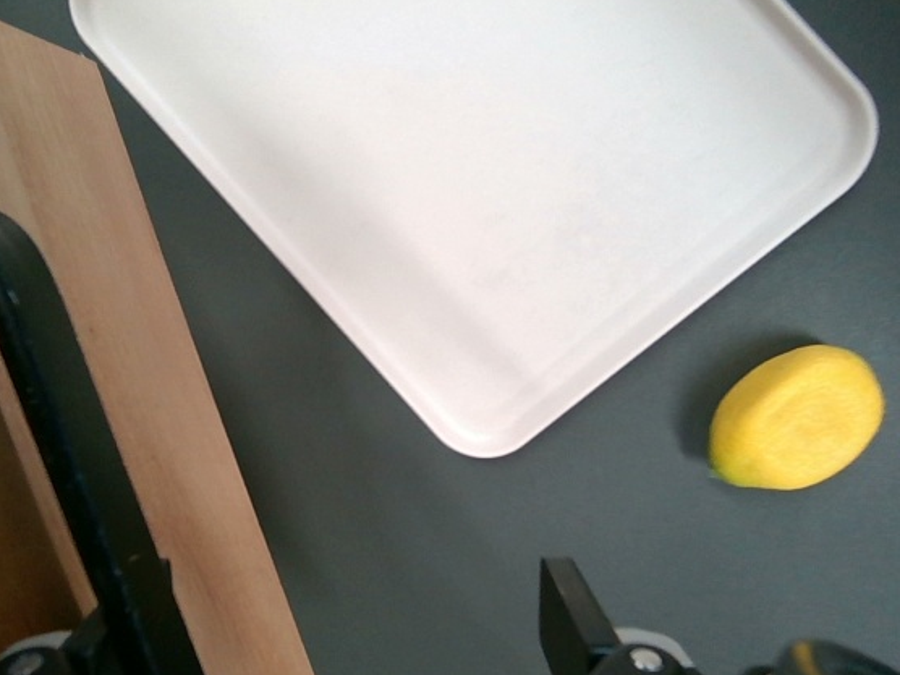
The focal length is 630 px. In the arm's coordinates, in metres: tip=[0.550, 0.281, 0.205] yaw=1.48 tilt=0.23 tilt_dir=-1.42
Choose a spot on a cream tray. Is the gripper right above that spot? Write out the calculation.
Cream tray: pixel (479, 177)
Spot straight below the gripper: (458, 377)
Offset right in the picture: about 0.013 m
Offset up in the picture: about 0.113 m
Picture right, in the arm's axes = (cos(yaw), sin(yaw)) = (cos(1.48), sin(1.48)) = (0.091, 0.996)
Picture up, in the arm's axes = (-sin(yaw), cos(yaw)) = (-0.996, 0.091)
Move = offset right * picture right + offset up * picture up = 0.013 * (0.091, 0.996) + 0.113 * (-0.996, 0.091) = (-0.111, 0.023) m
New position = tip + move = (0.550, 0.281) + (-0.111, 0.023) = (0.439, 0.304) m
Distance to move = sqrt((-0.111)^2 + 0.023^2) = 0.113 m
Lined up (within 0.02 m)? 0.113 >= 0.02, so no
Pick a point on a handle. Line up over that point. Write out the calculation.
Handle: pixel (46, 379)
Spot straight below the gripper: (458, 377)
Offset right in the picture: about -0.035 m
Offset up in the picture: about 0.059 m
Picture right, in the arm's axes = (cos(yaw), sin(yaw)) = (cos(1.48), sin(1.48)) = (0.091, 0.996)
Picture up, in the arm's axes = (-sin(yaw), cos(yaw)) = (-0.996, 0.091)
Move = offset right * picture right + offset up * picture up = -0.035 * (0.091, 0.996) + 0.059 * (-0.996, 0.091) = (-0.062, -0.029) m
New position = tip + move = (0.550, 0.281) + (-0.062, -0.029) = (0.488, 0.252) m
Distance to move = sqrt((-0.062)^2 + (-0.029)^2) = 0.068 m
Already lined up (within 0.02 m)? 0.068 >= 0.02, so no
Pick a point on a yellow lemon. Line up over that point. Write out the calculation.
Yellow lemon: pixel (800, 418)
Spot straight below the gripper: (458, 377)
Offset right in the picture: about 0.167 m
Offset up in the picture: about -0.008 m
Picture right, in the arm's axes = (cos(yaw), sin(yaw)) = (cos(1.48), sin(1.48)) = (0.091, 0.996)
Picture up, in the arm's axes = (-sin(yaw), cos(yaw)) = (-0.996, 0.091)
Move = offset right * picture right + offset up * picture up = 0.167 * (0.091, 0.996) + (-0.008) * (-0.996, 0.091) = (0.023, 0.166) m
New position = tip + move = (0.550, 0.281) + (0.023, 0.166) = (0.573, 0.447) m
Distance to move = sqrt(0.023^2 + 0.166^2) = 0.168 m
Already lined up (within 0.02 m)? 0.168 >= 0.02, so no
